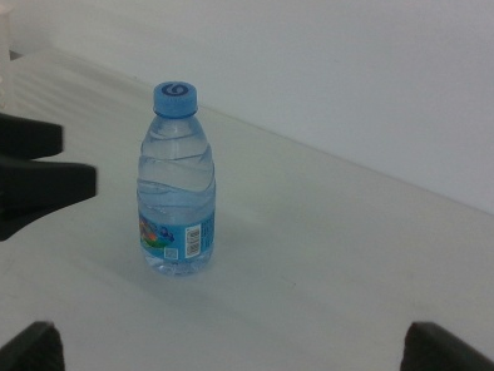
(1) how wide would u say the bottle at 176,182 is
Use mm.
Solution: about 61mm
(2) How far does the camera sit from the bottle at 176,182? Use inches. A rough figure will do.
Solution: about 17in
